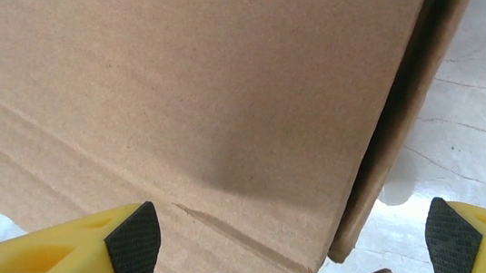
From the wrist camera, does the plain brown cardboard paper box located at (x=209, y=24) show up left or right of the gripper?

Left

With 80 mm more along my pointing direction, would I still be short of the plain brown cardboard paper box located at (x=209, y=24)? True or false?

False

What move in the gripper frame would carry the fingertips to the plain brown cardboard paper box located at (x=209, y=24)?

Left by 27 mm; up by 39 mm; forward by 47 mm

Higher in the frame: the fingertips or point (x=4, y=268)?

The fingertips

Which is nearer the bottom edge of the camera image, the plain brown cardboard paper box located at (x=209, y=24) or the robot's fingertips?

The robot's fingertips

